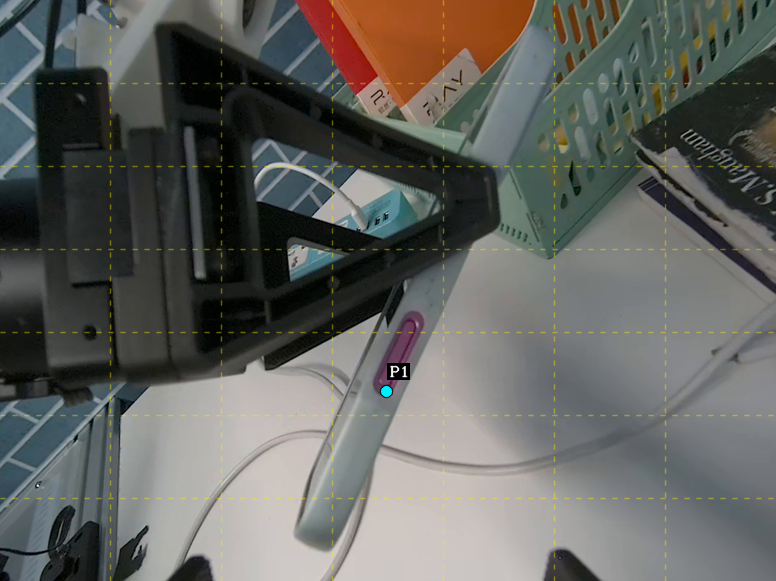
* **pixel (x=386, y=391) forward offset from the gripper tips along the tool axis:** 3.5 centimeters
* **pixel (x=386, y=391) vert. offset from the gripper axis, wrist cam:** up 2.0 centimeters
